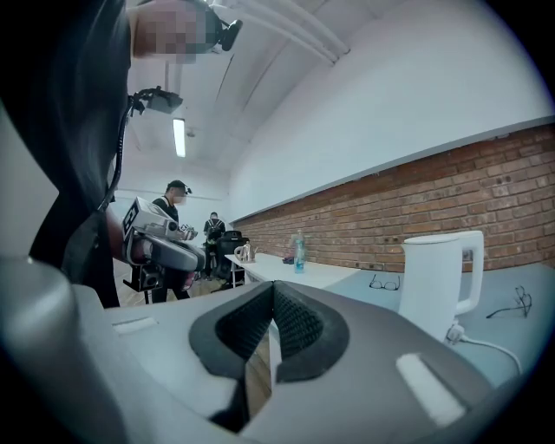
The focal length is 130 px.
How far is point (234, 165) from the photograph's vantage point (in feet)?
12.094

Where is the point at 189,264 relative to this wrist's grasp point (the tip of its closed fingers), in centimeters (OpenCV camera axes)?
(-11.0, 1.4, 4.8)

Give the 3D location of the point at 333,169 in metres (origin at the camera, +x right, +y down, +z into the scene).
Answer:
(0.457, -0.362, 0.945)

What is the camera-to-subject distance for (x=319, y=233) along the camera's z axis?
117.5cm

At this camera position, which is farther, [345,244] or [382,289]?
[345,244]

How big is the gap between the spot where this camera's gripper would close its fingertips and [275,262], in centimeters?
122.4

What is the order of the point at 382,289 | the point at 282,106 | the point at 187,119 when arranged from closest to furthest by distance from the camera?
1. the point at 382,289
2. the point at 282,106
3. the point at 187,119

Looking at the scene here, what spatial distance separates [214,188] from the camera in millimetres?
3732

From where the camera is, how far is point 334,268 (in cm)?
92.0

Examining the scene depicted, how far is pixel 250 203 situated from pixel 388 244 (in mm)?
2073

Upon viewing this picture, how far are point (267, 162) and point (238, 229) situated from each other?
2061 millimetres

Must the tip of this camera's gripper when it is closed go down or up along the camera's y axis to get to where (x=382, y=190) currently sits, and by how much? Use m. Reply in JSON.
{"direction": "up", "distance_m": 0.225}

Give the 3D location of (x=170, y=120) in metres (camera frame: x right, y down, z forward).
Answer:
(-2.196, -1.991, 1.937)

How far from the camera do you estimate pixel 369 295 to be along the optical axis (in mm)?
428

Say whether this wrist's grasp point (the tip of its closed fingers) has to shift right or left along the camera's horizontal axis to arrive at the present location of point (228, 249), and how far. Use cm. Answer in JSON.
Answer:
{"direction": "left", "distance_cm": 66.2}

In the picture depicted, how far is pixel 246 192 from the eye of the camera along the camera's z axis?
2524 mm

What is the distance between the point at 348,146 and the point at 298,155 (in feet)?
1.866

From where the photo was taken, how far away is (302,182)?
1.236 meters

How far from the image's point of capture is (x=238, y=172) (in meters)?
3.267

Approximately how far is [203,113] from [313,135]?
2186 mm

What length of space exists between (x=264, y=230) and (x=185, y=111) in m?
2.695

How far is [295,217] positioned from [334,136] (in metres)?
0.911

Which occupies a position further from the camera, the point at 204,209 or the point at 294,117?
the point at 204,209

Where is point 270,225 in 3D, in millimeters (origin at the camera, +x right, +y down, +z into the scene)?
(-75, 139, 1953)

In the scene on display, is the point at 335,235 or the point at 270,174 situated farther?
the point at 270,174

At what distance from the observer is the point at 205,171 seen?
3.627 m

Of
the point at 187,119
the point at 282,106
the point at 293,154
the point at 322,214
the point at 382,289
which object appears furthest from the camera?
the point at 187,119
